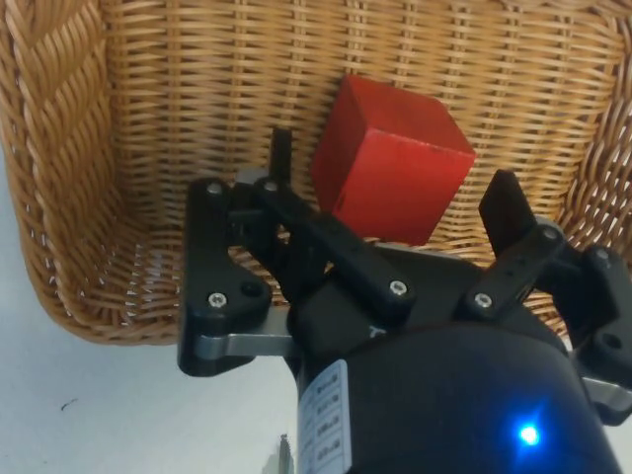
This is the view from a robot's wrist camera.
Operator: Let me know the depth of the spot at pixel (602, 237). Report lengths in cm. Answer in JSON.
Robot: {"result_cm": 32.4}
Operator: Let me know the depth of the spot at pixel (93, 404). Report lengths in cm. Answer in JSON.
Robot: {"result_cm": 40.2}
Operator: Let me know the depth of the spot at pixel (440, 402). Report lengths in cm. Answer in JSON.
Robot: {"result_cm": 10.7}
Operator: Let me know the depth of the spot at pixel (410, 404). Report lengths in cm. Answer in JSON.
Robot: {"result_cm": 10.7}
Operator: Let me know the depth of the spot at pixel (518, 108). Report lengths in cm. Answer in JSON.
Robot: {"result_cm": 29.6}
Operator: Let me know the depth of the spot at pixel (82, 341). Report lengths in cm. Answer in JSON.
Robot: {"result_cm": 36.4}
